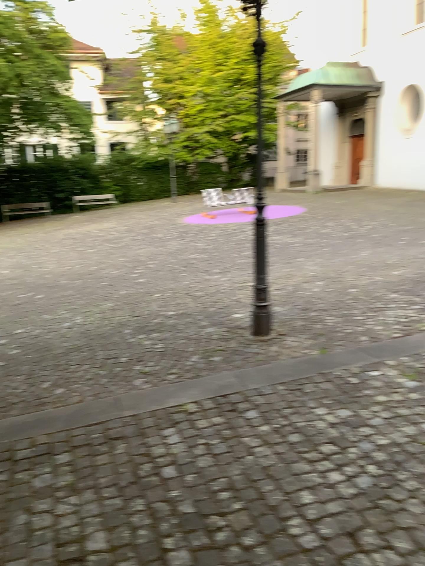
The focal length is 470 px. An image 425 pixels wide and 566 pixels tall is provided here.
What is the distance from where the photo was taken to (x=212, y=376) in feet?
12.0

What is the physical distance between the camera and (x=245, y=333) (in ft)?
15.2

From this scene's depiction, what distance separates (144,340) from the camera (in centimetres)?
470

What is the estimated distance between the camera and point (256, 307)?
14.9 feet

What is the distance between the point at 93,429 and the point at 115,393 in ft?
2.39

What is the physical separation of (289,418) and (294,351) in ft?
3.99

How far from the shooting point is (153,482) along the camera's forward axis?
7.70ft

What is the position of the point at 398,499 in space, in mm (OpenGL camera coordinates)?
(822, -971, -2096)

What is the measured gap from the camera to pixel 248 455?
98.3 inches

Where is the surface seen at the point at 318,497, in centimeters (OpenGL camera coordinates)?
(48, -98, -214)

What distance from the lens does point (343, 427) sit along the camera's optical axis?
2.70 meters

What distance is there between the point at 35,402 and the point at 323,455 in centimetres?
226

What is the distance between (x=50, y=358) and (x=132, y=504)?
254 cm

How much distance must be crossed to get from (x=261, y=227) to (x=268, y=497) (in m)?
2.67

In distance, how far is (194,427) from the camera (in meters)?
2.82

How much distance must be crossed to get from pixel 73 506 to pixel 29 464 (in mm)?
496

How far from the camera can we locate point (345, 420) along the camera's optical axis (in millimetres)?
2768

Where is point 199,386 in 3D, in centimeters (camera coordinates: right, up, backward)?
(-10, -77, -343)
